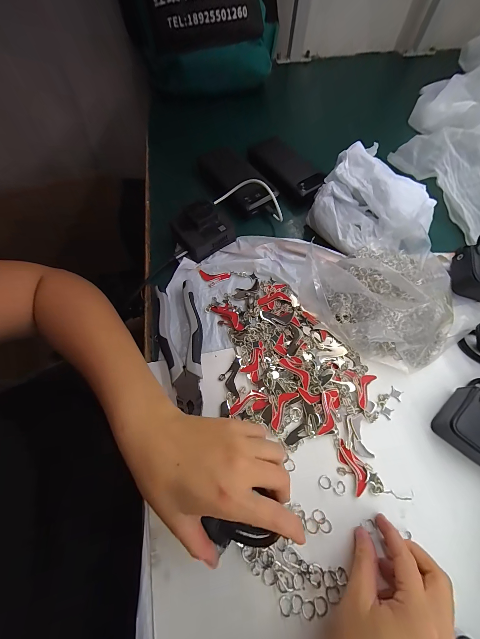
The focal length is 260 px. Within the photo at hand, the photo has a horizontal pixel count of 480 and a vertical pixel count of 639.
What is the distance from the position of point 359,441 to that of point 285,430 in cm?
8.2

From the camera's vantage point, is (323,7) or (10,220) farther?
(10,220)

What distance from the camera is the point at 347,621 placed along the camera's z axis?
0.632 ft

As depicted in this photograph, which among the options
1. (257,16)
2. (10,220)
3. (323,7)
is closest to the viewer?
(257,16)

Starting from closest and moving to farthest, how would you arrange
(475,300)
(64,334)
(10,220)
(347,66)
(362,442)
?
1. (64,334)
2. (362,442)
3. (475,300)
4. (347,66)
5. (10,220)

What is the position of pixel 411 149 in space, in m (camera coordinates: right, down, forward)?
(0.308, -0.306, 0.470)

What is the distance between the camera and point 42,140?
2.584ft

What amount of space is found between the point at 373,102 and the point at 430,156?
55.9 cm

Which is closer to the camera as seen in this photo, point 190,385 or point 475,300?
point 190,385

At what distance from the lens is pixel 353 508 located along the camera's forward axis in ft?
0.864

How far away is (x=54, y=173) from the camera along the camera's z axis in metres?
0.892

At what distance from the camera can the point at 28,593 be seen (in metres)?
0.305

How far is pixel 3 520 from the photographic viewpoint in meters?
0.328

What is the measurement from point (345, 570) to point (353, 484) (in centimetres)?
7.0

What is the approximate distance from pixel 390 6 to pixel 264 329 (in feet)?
3.301

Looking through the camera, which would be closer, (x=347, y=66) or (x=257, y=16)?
(x=257, y=16)

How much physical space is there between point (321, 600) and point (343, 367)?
0.219 metres

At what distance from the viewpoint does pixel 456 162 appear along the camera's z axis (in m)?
0.435

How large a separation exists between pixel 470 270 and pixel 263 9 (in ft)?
1.907

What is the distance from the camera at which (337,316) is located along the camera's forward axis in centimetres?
34.5

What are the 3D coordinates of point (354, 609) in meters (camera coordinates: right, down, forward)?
(0.086, 0.218, 0.196)

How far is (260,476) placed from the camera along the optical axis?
21.2cm

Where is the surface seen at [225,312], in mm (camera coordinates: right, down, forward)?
(-20, -10, 356)
